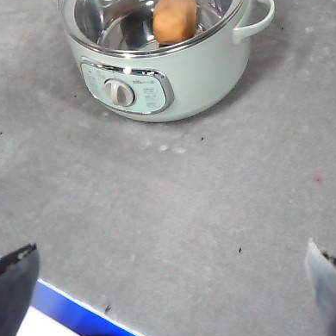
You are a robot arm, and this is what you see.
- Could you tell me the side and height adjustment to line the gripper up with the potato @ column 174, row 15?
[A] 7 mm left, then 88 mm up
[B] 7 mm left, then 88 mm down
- A
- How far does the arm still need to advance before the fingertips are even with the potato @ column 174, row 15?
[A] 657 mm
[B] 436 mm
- B
